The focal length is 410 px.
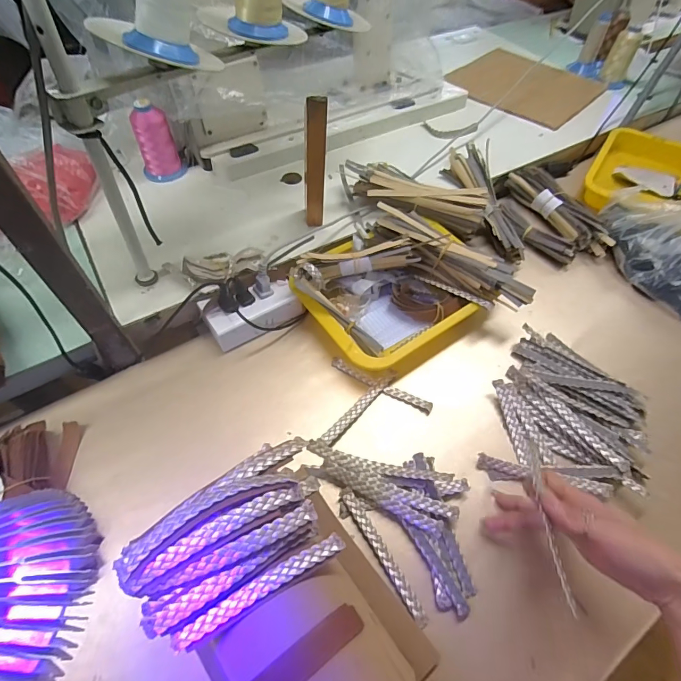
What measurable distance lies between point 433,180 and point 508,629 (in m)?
0.622

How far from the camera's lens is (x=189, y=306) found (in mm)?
533

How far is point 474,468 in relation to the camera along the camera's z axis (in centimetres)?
45.0

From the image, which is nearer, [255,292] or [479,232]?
[255,292]

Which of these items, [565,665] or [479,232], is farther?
[479,232]

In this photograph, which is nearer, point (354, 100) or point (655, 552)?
point (655, 552)

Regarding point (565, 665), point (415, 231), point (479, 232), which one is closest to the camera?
point (565, 665)

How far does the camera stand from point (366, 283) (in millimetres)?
552

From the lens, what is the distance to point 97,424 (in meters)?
0.460

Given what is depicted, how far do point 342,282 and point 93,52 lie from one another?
1.708 feet

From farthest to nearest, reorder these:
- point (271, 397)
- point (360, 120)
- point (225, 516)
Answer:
point (360, 120)
point (271, 397)
point (225, 516)

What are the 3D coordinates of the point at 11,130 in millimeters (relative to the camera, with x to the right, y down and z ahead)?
(-497, -319, 614)

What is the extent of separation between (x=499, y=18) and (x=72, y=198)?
1.176 m

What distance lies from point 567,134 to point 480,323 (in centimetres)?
48.5

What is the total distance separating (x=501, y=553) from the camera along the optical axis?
1.317 ft

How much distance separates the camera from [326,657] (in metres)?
0.269

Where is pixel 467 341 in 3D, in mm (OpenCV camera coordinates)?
(173, 2, 552)

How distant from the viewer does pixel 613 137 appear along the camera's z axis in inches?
30.57

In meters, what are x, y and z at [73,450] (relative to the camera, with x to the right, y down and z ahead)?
(-0.289, 0.120, 0.440)

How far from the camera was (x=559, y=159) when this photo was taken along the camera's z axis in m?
0.745

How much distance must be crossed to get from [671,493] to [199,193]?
0.741 meters

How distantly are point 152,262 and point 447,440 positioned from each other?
0.445m

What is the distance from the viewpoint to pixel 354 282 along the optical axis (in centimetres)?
55.6
